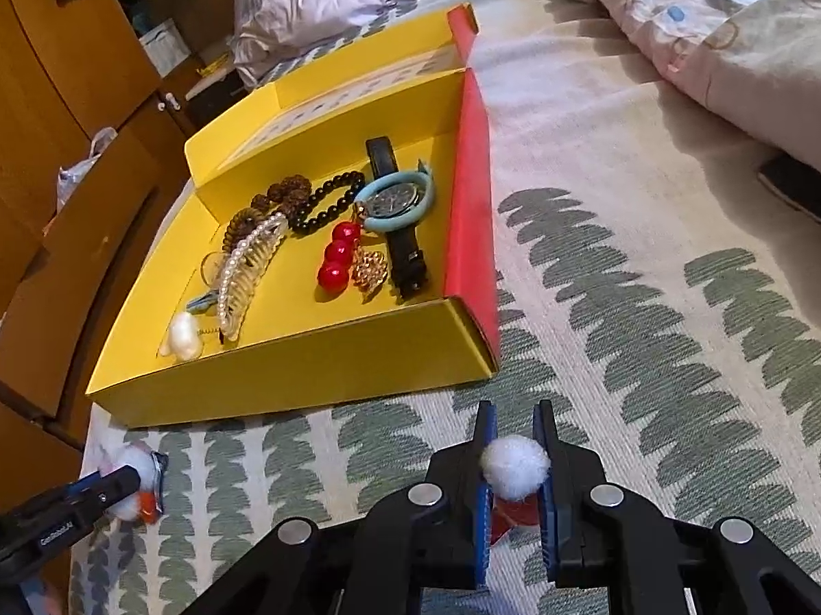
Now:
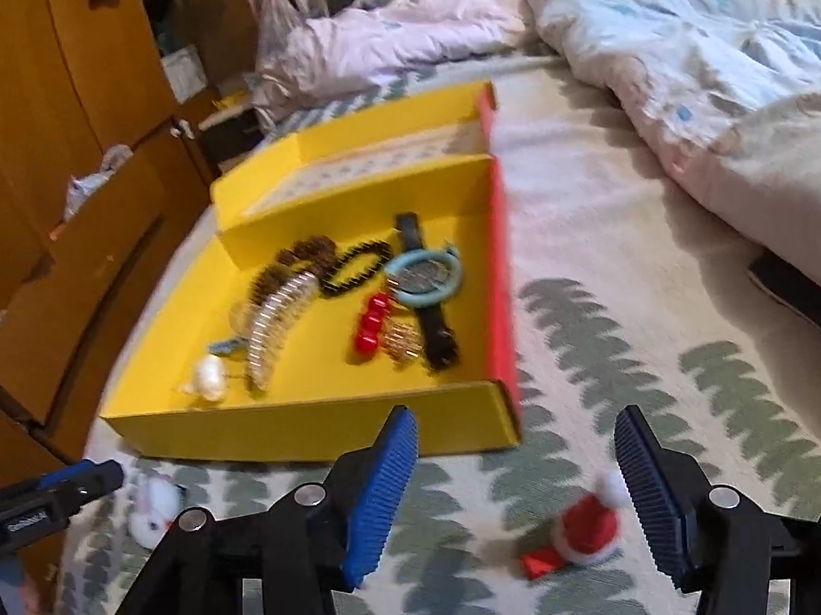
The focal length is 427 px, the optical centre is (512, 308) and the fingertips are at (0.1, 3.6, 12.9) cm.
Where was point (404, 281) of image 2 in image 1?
[374, 206]
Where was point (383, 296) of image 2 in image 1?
[351, 225]
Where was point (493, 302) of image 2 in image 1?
[458, 213]
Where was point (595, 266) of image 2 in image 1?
[586, 173]
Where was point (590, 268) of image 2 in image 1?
[580, 175]
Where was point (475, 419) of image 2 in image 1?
[440, 345]
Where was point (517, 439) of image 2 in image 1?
[492, 368]
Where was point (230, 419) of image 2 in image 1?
[199, 373]
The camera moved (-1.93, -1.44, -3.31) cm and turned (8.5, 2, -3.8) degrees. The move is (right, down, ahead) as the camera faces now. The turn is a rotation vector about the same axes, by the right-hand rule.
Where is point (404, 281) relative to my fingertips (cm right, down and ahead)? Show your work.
Same point in image 1: (374, 206)
Lens distortion: too large to triangulate
Estimated depth ≈ 30.8 cm
Right of the camera ≈ -8.0 cm
Down from the camera ≈ -2.0 cm
From the fingertips = (right, down, depth) - fingertips = (-8.0, -2.0, 30.8) - (0.1, 3.6, 12.9) = (-8.1, -5.6, 17.9) cm
Between the fingers? no
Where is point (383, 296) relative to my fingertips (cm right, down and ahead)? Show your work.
Same point in image 1: (351, 225)
Lens distortion: too large to triangulate
Estimated depth ≈ 29.4 cm
Right of the camera ≈ -9.3 cm
Down from the camera ≈ -0.8 cm
From the fingertips = (right, down, depth) - fingertips = (-9.3, -0.8, 29.4) - (0.1, 3.6, 12.9) = (-9.4, -4.4, 16.5) cm
Between the fingers? no
